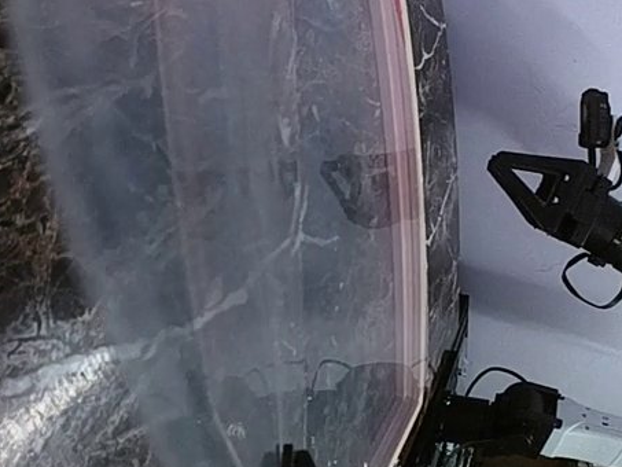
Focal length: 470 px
Input: Judge whether pixel (39,355) lies more than 200 millimetres away from the camera. (Y/N)
Output: N
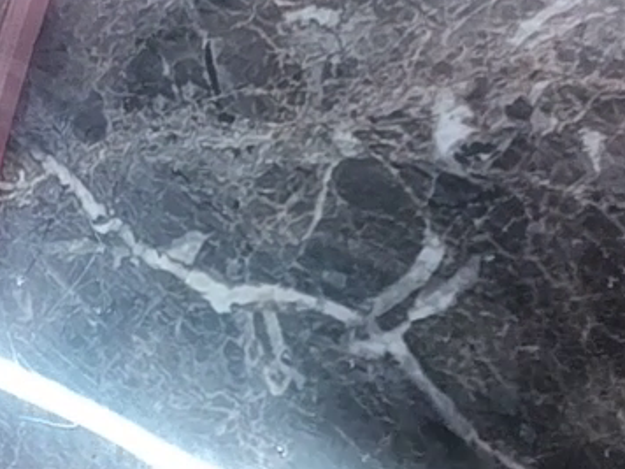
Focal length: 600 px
Input: Judge whether pixel (248,30) lies more than 200 millimetres away from the camera. (Y/N)
Output: N
